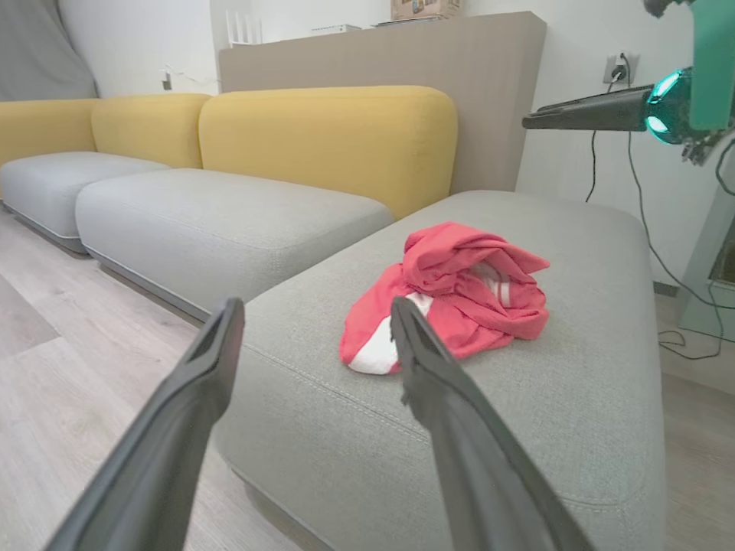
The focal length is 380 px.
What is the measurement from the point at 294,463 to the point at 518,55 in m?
1.269

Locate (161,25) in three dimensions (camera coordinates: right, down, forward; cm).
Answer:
(-121.9, -149.0, 202.0)

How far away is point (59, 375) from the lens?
0.871m

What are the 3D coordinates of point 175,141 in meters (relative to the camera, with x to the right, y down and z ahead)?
(-0.957, -0.675, 1.755)

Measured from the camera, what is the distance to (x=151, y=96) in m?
1.872

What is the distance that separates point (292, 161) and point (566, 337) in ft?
3.909

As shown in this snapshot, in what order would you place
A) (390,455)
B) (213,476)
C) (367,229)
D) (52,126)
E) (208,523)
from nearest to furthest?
(390,455)
(208,523)
(213,476)
(367,229)
(52,126)

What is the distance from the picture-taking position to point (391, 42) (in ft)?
4.434

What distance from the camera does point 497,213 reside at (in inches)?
41.01

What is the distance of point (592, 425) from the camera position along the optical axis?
39.2cm

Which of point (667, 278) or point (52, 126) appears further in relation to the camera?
point (52, 126)

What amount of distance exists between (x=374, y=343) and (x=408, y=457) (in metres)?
0.121

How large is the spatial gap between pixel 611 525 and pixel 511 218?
756mm

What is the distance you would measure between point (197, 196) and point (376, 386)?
94.5 centimetres

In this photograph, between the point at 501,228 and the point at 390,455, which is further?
the point at 501,228

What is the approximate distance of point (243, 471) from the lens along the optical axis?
0.552 metres

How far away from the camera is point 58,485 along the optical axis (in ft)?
2.039

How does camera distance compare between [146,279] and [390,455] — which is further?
[146,279]

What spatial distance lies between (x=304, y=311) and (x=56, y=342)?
3.066ft

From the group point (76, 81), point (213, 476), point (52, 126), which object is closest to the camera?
point (213, 476)

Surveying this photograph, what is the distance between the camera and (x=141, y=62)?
2.236m

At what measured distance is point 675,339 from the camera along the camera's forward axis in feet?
3.883

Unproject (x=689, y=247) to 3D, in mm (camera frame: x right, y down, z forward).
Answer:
(1047, -92, 1290)
